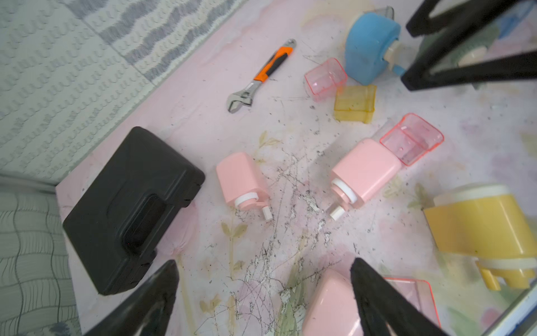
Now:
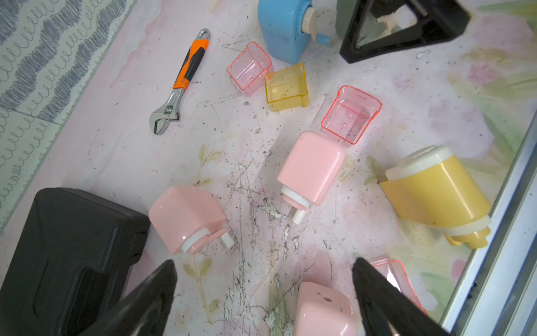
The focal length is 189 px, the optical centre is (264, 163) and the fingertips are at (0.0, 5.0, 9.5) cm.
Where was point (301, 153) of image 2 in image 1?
[361, 154]
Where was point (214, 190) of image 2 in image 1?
[264, 170]
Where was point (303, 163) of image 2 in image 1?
[360, 163]
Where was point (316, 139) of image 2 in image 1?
[377, 146]
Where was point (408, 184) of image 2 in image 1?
[457, 209]
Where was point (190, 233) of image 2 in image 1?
[246, 190]
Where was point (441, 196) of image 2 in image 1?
[490, 226]
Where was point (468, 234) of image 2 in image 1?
[512, 270]
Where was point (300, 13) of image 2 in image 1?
[387, 43]
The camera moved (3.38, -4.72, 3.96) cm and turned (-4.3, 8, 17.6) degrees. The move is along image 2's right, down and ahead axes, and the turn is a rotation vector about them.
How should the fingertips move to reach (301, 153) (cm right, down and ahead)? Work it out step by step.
Same point in image 1: (361, 154)
Lens distortion: small
Corrected for the turn = (361, 154) rotated by (4.3, -8, -17.6) degrees = (322, 117)
Parallax in y = 117 − 153 = -36 px
Pixels from centre = 117 − 163 = -46 px
Depth = (focal length × move down − pixels from centre × move ahead) ÷ parallax = (189 × (-4.72) − (-46) × 3.96) ÷ (-36) = (-892.08 − (-182.16)) ÷ (-36) = -709.92 ÷ (-36) = 19.7 cm
Right of the camera = (x − centre x) × depth ÷ focal length = (301 − 264) × 19.7 ÷ 189 = 3.9 cm
Down from the camera = (y − centre y) × depth ÷ focal length = (153 − 163) × 19.7 ÷ 189 = -1.0 cm
From the fingertips = (right, down, depth) − fingertips = (3.9, -1.0, 19.7) − (0.0, 5.0, 9.5) = (3.9, -6.0, 10.2) cm
Between the fingers? no
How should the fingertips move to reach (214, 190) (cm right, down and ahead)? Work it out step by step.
Same point in image 1: (264, 170)
Lens distortion: small
Corrected for the turn = (264, 170) rotated by (4.3, -8, -17.6) degrees = (238, 160)
Parallax in y = 160 − 190 = -30 px
Pixels from centre = 160 − 163 = -3 px
Depth = (focal length × move down − pixels from centre × move ahead) ÷ parallax = (189 × (-4.72) − (-3) × 3.96) ÷ (-30) = (-892.08 − (-11.88)) ÷ (-30) = -880.2 ÷ (-30) = 29.3 cm
Right of the camera ≈ -7.9 cm
Down from the camera ≈ 3.9 cm
From the fingertips = (right, down, depth) − fingertips = (-7.9, 3.9, 29.3) − (0.0, 5.0, 9.5) = (-7.9, -1.1, 19.8) cm
Between the fingers? no
